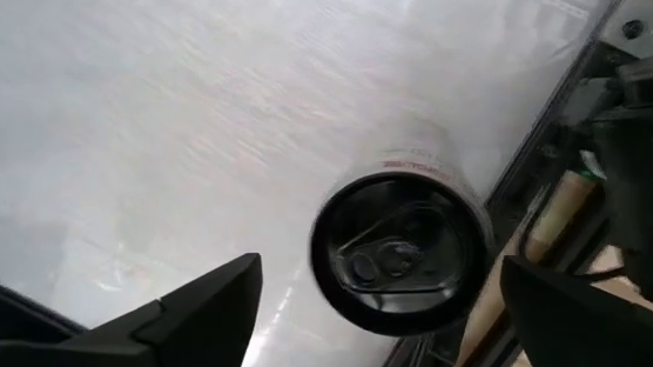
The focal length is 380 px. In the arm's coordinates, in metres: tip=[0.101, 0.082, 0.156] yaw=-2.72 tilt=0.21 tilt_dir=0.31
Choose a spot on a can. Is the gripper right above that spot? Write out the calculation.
Can: pixel (403, 233)
Spot straight below the gripper: (387, 257)
Gap right in the image: about 0.005 m
Gap up in the image: about 0.008 m
Image right, in the arm's axes = (cos(yaw), sin(yaw)) = (cos(-2.72), sin(-2.72)) = (-0.912, -0.409)
Image up, in the arm's axes = (-sin(yaw), cos(yaw)) = (0.409, -0.912)
Move = gap right * image right + gap up * image up = 0.005 * (-0.912, -0.409) + 0.008 * (0.409, -0.912) = (-0.001, -0.009) m
New position = tip + move = (0.101, 0.082) + (-0.001, -0.009) = (0.100, 0.073) m
Distance to move = sqrt((-0.001)^2 + (-0.009)^2) = 0.009 m
Lined up (within 0.02 m)? 0.009 < 0.02, so yes
